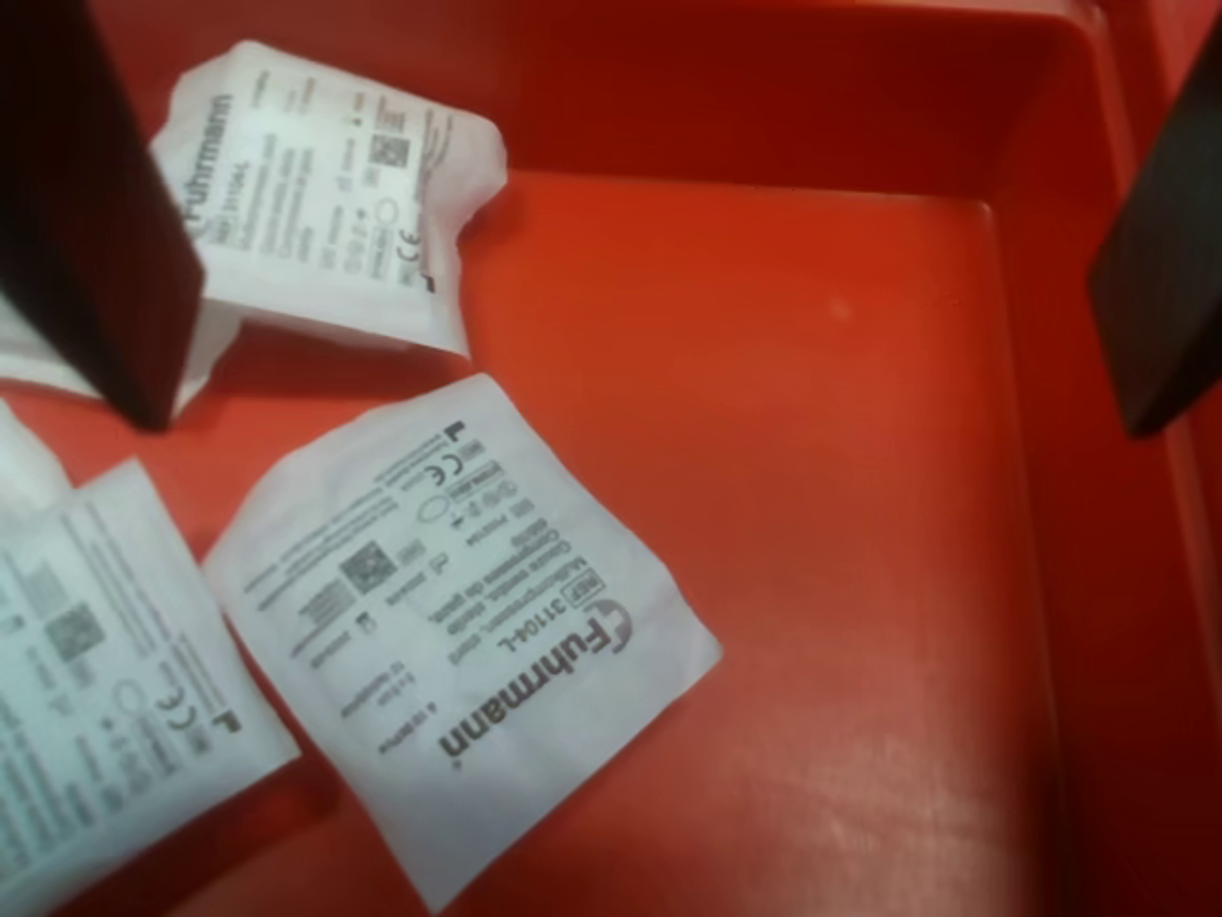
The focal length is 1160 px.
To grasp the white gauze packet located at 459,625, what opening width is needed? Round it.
The white gauze packet located at 459,625: about 3 inches.

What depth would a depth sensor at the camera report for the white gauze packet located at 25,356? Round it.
It's 10 inches away.

